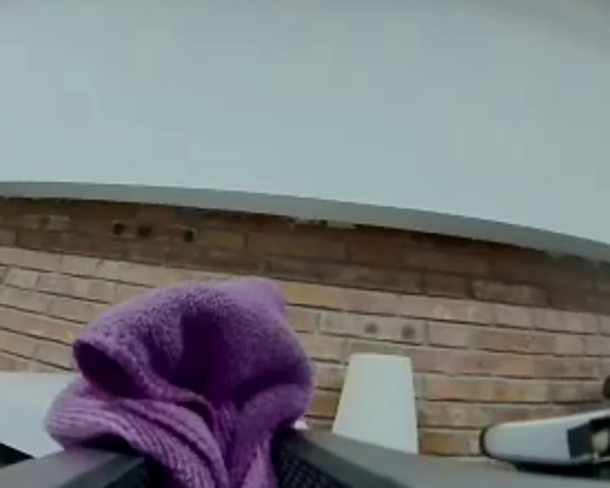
(1) Give me the range from the camera to pixel (x=253, y=262). Answer in centimeters. Reply in plain English.
Solution: The z-distance from the camera to pixel (x=253, y=262) is 77.9 centimetres.
(2) I need to know which is nearer the camera, pixel (x=347, y=298) or the cloth located at (x=211, y=435). Reply in plain English.
Solution: In this photo, of pixel (x=347, y=298) and the cloth located at (x=211, y=435), the one closer to the camera is the cloth located at (x=211, y=435).
(3) Tell me: pixel (x=253, y=298) or pixel (x=14, y=94), which is nearer the camera? Reply in plain English.
Solution: In the depth comparison of pixel (x=253, y=298) and pixel (x=14, y=94), the closer one is pixel (x=253, y=298).
(4) is pixel (x=200, y=109) behind pixel (x=489, y=65) depth-wise
Solution: Nope.
(5) What is the depth value of pixel (x=380, y=375) (centimeters)? Reply in plain English.
Solution: In camera coordinates, pixel (x=380, y=375) has a depth of 57.6 centimetres.
